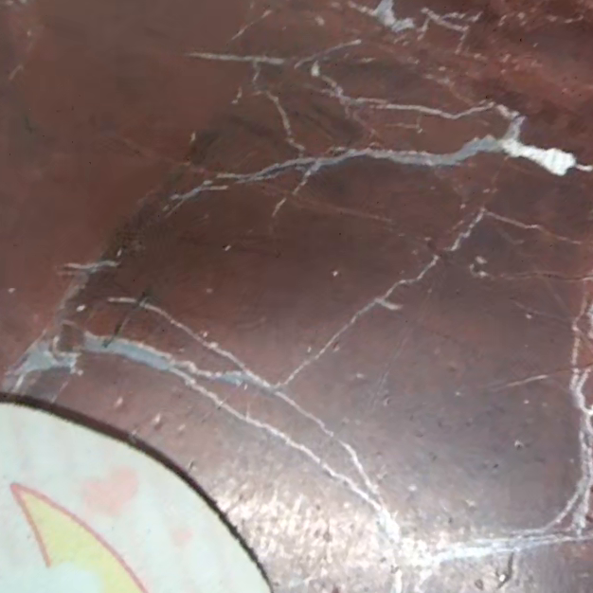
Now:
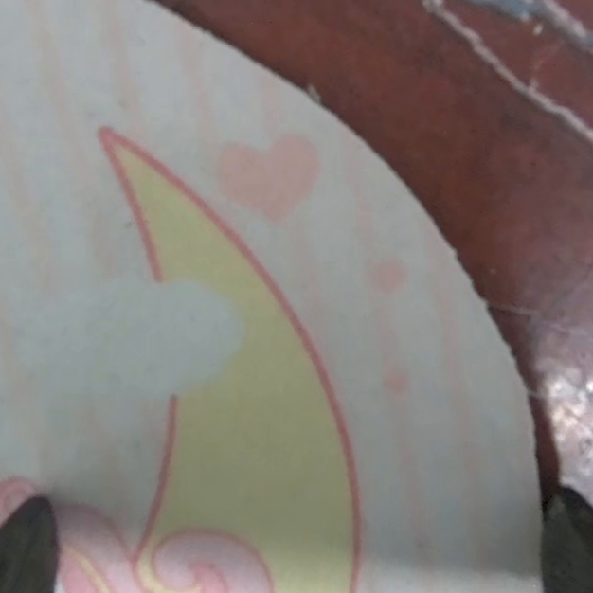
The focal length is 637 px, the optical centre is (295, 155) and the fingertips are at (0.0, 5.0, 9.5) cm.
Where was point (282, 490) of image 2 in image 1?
out of view
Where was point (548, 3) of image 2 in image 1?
[248, 374]
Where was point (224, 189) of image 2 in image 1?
[83, 504]
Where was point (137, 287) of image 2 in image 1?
[35, 573]
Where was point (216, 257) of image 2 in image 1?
[82, 544]
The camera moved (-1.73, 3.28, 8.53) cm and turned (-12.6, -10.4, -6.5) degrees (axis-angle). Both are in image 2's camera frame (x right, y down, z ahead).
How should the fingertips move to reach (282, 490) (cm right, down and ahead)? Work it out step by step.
In image 1: out of view, so can't triangulate
Depth ~ 9.4 cm
Right of the camera ~ -0.2 cm
Down from the camera ~ 4.6 cm
From the fingertips = (right, down, depth) - fingertips = (-0.2, 4.6, 9.4) - (0.0, 5.0, 9.5) = (-0.2, -0.4, -0.1) cm
If I closed now, would that point be between the fingertips? yes
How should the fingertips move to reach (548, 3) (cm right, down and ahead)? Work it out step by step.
In image 1: (248, 374)
Lens distortion: small, but non-square pixels can throw off triangulation
Depth ~ 7.9 cm
Right of the camera = (x - centre x) * depth / focal length = (548 - 295) * 7.9 / 637 = 3.1 cm
Down from the camera = (y - centre y) * depth / focal length = (3 - 155) * 7.9 / 637 = -1.9 cm
From the fingertips = (right, down, depth) - fingertips = (3.1, -1.9, 7.9) - (0.0, 5.0, 9.5) = (3.1, -6.9, -1.6) cm
If I closed now, would that point be between the fingertips? no
